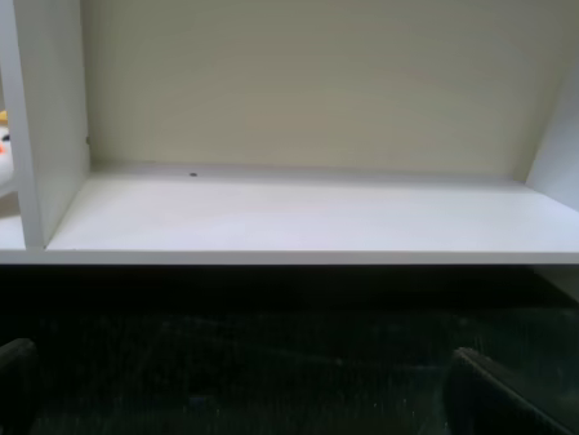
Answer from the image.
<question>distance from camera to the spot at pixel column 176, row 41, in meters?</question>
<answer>0.413 meters.</answer>
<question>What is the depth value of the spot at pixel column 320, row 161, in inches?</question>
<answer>It's 19.9 inches away.</answer>
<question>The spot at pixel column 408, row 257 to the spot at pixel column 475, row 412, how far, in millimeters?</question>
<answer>About 272 millimeters.</answer>
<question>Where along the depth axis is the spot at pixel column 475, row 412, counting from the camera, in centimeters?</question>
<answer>That's 8.8 centimeters.</answer>
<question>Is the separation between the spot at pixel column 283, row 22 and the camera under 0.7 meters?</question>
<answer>yes</answer>
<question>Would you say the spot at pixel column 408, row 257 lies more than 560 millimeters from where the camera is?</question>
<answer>no</answer>
